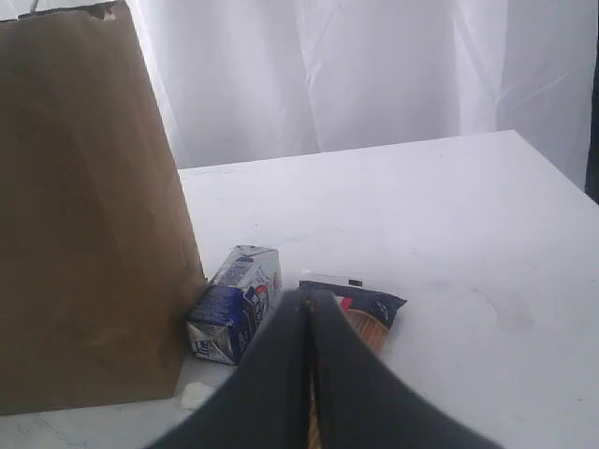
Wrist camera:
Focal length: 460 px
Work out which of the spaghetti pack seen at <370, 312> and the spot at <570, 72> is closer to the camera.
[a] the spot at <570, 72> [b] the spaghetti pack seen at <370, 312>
[b] the spaghetti pack seen at <370, 312>
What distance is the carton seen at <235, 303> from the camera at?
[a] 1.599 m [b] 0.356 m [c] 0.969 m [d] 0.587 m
[b] 0.356 m
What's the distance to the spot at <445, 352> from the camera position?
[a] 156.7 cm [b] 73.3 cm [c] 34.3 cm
[c] 34.3 cm
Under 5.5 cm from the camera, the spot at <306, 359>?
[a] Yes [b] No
[b] No
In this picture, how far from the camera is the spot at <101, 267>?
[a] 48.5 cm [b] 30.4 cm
[b] 30.4 cm
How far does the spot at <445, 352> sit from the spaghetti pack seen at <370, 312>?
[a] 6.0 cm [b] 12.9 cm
[a] 6.0 cm
